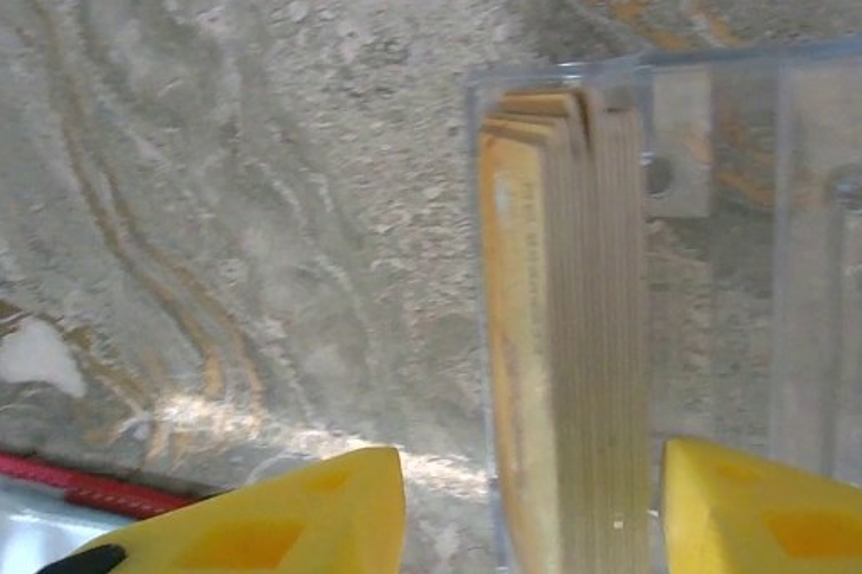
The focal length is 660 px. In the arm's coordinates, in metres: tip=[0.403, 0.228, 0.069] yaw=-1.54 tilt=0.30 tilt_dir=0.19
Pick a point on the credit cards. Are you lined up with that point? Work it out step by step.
Credit cards: pixel (573, 377)
Going straight down, the gripper lands at: (541, 352)
Error right in the picture ≈ 0.005 m
Error up in the picture ≈ 0.016 m, after correcting for the viewing angle (in raw pixels, the point is below the landing spot)
Picture right, in the arm's axes = (cos(yaw), sin(yaw)) = (cos(-1.54), sin(-1.54)) = (0.031, -1.000)
Picture up, in the arm's axes = (-sin(yaw), cos(yaw)) = (1.000, 0.031)
Move = error right × picture right + error up × picture up = 0.005 × (0.031, -1.000) + 0.016 × (1.000, 0.031) = (0.016, -0.005) m
New position = tip + move = (0.403, 0.228) + (0.016, -0.005) = (0.419, 0.223) m
Distance to move = √(0.016² + (-0.005)²) = 0.017 m
Lined up (within 0.02 m)? 0.017 < 0.02, so yes
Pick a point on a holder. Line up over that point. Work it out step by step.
Holder: pixel (856, 310)
Going straight down, the gripper lands at: (541, 352)
Error right in the picture ≈ 0.067 m
Error up in the picture ≈ 0.009 m
Picture right, in the arm's axes = (cos(yaw), sin(yaw)) = (cos(-1.54), sin(-1.54)) = (0.031, -1.000)
Picture up, in the arm's axes = (-sin(yaw), cos(yaw)) = (1.000, 0.031)
Move = error right × picture right + error up × picture up = 0.067 × (0.031, -1.000) + 0.009 × (1.000, 0.031) = (0.011, -0.067) m
New position = tip + move = (0.403, 0.228) + (0.011, -0.067) = (0.414, 0.161) m
Distance to move = √(0.011² + (-0.067)²) = 0.068 m
Lined up before moving (within 0.02 m)? 0.068 ≥ 0.02, so no
